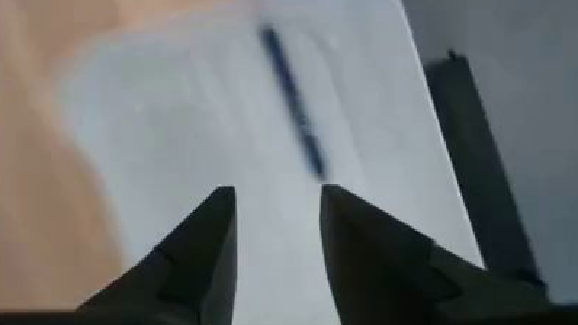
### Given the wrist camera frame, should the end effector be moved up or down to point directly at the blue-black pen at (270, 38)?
Up.

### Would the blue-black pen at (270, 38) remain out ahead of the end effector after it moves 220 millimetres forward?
No.

